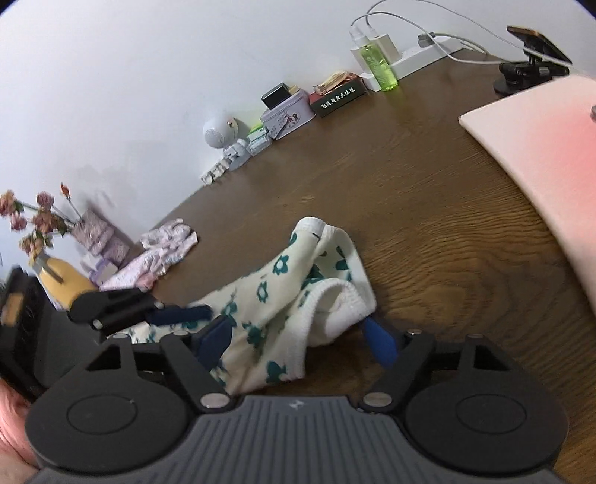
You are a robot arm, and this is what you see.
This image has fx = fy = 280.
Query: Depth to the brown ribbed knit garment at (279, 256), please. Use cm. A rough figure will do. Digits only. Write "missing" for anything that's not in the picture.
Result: missing
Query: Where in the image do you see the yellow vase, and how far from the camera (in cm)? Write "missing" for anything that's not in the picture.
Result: (63, 283), 68 cm
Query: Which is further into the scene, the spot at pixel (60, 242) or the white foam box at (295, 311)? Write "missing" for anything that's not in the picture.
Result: missing
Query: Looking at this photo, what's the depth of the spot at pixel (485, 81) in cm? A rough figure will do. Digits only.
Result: 26
